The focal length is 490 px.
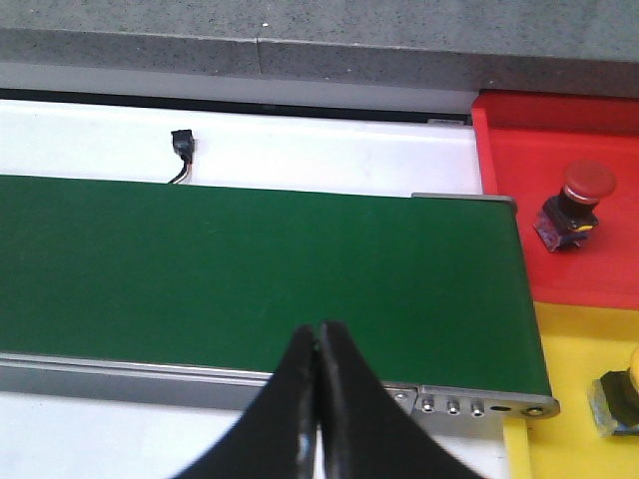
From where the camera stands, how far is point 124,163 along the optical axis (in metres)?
0.509

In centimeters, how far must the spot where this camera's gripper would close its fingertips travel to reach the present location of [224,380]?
20.5

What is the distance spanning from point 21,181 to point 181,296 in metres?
0.181

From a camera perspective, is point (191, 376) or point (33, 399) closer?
point (191, 376)

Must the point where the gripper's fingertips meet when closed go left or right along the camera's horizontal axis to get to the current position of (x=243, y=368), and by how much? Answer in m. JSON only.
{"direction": "left", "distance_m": 0.047}

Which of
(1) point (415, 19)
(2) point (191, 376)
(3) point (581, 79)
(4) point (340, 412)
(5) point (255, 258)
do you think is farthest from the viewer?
(1) point (415, 19)

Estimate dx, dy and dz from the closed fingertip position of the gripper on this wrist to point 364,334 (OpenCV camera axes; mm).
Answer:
(28, 36, 193)

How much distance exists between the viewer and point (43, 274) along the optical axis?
13.50 inches

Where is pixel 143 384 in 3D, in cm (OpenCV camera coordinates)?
(-11.2, 10.1, 32.0)

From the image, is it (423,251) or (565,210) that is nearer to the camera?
(423,251)

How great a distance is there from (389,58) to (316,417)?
0.437 m

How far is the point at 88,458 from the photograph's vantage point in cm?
33.3

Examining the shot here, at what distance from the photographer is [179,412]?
35.1cm

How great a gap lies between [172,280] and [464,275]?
0.199m

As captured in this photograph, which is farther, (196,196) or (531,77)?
(531,77)

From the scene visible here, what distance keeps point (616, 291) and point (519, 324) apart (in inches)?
5.66

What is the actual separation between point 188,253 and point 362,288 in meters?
0.126

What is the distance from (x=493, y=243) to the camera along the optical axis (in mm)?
350

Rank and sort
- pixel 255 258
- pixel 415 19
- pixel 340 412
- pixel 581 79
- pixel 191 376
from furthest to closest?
1. pixel 415 19
2. pixel 581 79
3. pixel 255 258
4. pixel 191 376
5. pixel 340 412

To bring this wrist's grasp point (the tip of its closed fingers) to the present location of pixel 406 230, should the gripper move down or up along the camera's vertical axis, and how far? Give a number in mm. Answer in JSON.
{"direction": "up", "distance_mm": 30}

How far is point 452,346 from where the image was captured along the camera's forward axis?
303 mm

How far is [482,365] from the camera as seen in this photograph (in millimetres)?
295

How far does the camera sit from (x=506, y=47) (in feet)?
1.501

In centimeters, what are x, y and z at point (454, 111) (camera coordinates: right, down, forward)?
(14.9, -12.6, 53.2)

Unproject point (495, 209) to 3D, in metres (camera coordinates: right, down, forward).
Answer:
(0.134, -0.014, 0.369)

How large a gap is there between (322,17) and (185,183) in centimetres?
21.6

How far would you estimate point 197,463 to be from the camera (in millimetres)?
64
